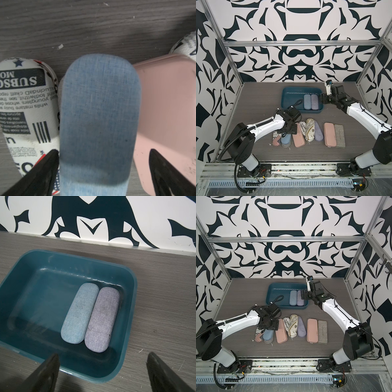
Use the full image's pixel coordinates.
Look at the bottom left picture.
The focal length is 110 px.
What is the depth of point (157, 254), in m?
0.39
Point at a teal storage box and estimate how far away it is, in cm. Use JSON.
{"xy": [35, 301], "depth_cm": 33.9}
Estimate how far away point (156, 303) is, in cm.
31.6
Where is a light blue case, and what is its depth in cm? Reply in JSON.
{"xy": [80, 312], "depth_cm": 27.3}
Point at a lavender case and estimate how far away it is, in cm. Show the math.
Position in the image: (102, 319)
Edges: (90, 316), (114, 322)
Apparent span = sqrt((114 - 90)^2 + (322 - 316)^2) = 25 px
Real span: about 5.9 cm
Depth = focal length * real span / apparent span = 110 * 5.9 / 25 = 26.0 cm
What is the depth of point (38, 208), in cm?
39.6
